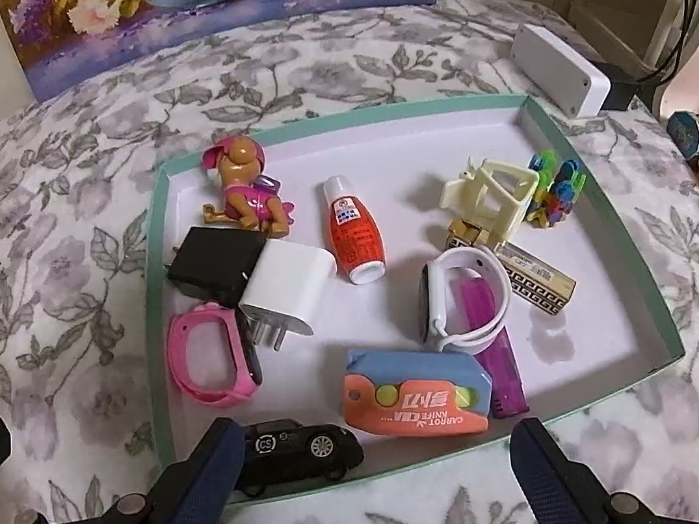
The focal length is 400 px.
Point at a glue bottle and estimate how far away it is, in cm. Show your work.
Location: (356, 238)
Endpoints: (330, 237), (374, 220)
Apparent span = √((374 - 330)² + (237 - 220)²) = 47 px
Physical span ≈ 2.8 cm
Distance = focal length · physical span / apparent span = 400 · 2.8 / 47 = 23.8 cm
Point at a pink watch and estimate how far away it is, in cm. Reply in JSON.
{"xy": [247, 367], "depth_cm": 19.5}
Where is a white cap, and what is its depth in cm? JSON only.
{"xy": [337, 185], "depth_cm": 24.4}
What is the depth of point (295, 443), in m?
0.171
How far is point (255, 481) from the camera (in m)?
0.173
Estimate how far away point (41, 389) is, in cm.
21.2
